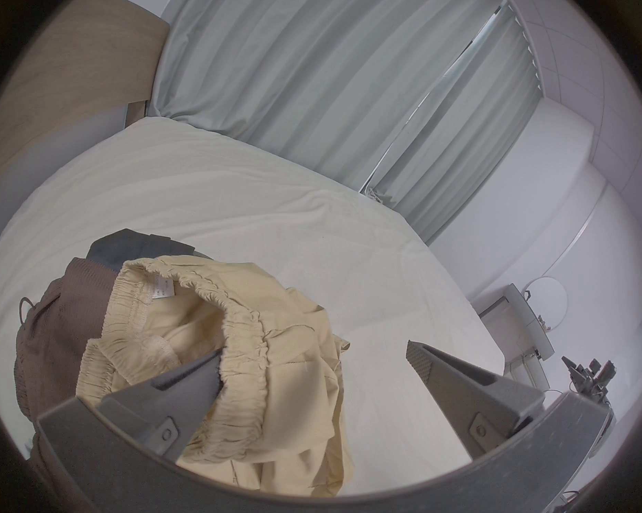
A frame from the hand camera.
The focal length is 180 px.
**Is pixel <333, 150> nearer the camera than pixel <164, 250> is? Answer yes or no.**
No

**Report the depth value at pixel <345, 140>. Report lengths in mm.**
979 millimetres

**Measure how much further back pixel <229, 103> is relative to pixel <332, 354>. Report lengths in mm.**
425 millimetres

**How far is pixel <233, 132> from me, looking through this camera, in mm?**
750 millimetres

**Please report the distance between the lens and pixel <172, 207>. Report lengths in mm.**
280 millimetres

